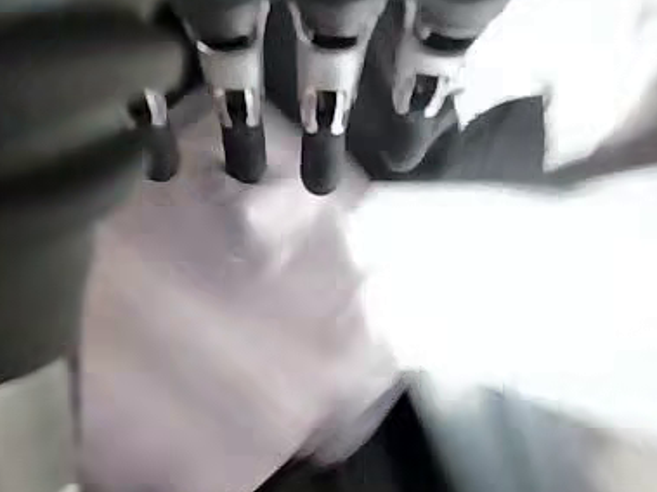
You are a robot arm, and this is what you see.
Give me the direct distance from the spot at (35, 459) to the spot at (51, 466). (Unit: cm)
0.4 centimetres
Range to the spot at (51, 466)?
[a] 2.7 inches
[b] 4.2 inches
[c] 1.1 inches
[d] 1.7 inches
a
